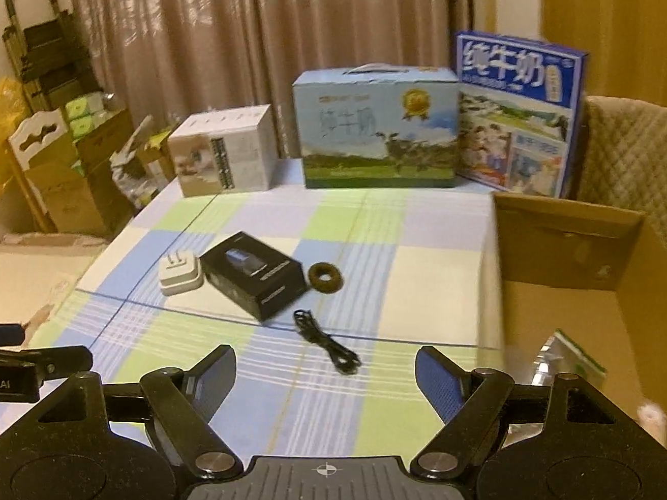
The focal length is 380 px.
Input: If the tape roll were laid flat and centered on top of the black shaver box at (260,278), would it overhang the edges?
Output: no
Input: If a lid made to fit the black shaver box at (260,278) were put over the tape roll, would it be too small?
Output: no
